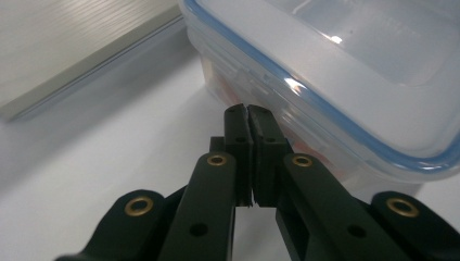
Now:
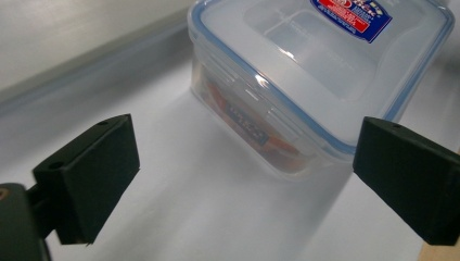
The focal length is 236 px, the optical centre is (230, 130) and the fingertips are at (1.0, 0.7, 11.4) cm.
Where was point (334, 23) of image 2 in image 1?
out of view
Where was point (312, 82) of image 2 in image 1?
[355, 65]
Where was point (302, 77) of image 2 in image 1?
[338, 61]
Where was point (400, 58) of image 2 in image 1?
out of view
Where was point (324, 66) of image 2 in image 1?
[377, 41]
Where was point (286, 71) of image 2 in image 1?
[316, 55]
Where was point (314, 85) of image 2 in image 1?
[356, 69]
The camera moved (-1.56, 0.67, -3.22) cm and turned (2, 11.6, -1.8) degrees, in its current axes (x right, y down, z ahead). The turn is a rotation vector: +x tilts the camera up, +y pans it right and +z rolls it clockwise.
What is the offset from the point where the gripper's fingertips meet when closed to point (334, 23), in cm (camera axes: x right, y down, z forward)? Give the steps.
In image 1: out of view, so can't triangulate
Depth by eye ≈ 14.5 cm
Right of the camera = (x - centre x) × depth / focal length = (334 - 230) × 14.5 / 236 = 6.4 cm
Down from the camera = (y - centre y) × depth / focal length = (23 - 130) × 14.5 / 236 = -6.6 cm
From the fingertips = (right, down, depth) - fingertips = (6.4, -6.6, 14.5) - (1.0, 0.7, 11.4) = (5.4, -7.3, 3.1) cm
Would the fingertips close on that exact spot? no
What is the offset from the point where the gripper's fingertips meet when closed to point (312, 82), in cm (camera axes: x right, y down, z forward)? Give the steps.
In image 1: (355, 65)
Lens distortion: small
Without the rotation = (355, 65) rotated by (-2, -11.6, 1.8) degrees = (300, 81)
Parallax in x = 300 - 312 = -12 px
Pixels from centre = 300 - 230 = 70 px
Depth = (focal length × move right - pixels from centre × move ahead) / parallax = (236 × (-1.56) - 70 × (-3.22)) / (-12) = (-368.16 - (-225.4)) / (-12) = -142.76 / (-12) = 11.9 cm
Right of the camera = (x - centre x) × depth / focal length = (312 - 230) × 11.9 / 236 = 4.1 cm
Down from the camera = (y - centre y) × depth / focal length = (82 - 130) × 11.9 / 236 = -2.4 cm
From the fingertips = (right, down, depth) - fingertips = (4.1, -2.4, 11.9) - (1.0, 0.7, 11.4) = (3.1, -3.1, 0.5) cm
Would the fingertips close on that exact spot? no
